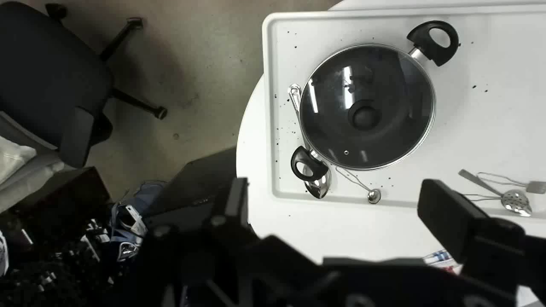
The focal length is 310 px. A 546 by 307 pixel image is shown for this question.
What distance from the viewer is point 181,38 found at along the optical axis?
4.968ft

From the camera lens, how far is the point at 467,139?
0.690m

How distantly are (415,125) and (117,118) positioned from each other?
5.473 ft

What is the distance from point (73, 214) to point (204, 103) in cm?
96.5

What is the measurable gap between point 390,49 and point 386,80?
0.280 feet

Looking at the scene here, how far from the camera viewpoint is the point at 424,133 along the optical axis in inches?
23.27

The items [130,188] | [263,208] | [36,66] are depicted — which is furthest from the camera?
[130,188]

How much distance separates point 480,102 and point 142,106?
1.465 m

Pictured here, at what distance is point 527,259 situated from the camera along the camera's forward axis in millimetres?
113

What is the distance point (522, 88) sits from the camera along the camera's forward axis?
2.066ft

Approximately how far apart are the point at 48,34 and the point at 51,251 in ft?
3.554

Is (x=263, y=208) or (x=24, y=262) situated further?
(x=24, y=262)

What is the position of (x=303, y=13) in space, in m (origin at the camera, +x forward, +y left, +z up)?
(0.642, -0.061, 0.289)

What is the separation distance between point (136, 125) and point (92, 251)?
2.388 feet

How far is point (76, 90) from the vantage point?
3.854ft

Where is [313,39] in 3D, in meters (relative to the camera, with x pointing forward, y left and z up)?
(0.670, -0.085, 0.247)

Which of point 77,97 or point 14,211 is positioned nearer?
point 77,97

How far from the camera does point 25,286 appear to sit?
1.518 metres

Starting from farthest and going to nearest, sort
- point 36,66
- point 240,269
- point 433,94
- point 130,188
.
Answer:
1. point 130,188
2. point 36,66
3. point 433,94
4. point 240,269

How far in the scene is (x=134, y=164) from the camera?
1913 millimetres

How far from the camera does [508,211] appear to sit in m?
0.738

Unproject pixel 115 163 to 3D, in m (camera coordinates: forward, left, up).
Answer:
(1.933, 0.976, -0.059)
